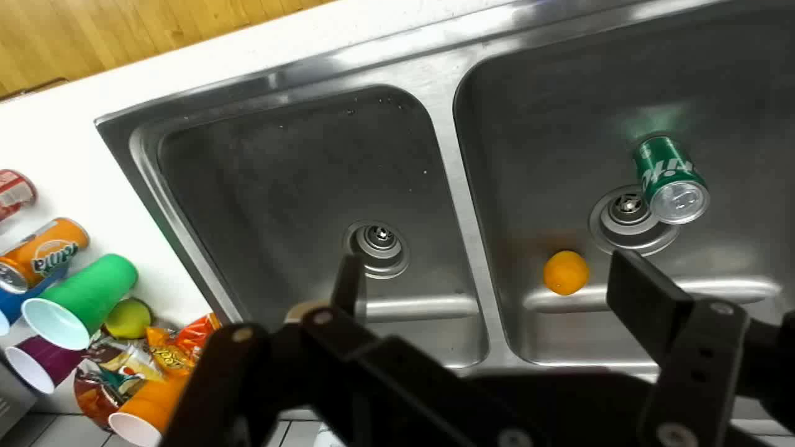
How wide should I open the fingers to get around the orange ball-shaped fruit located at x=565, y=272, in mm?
Approximately 59 millimeters.
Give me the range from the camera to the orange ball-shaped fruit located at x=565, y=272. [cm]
Somewhere near 61.3 centimeters.
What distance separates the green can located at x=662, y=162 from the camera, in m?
About 0.482 meters.
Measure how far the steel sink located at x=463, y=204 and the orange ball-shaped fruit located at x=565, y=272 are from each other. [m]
~0.212 meters
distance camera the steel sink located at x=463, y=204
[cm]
Depth: 49.7 centimeters.
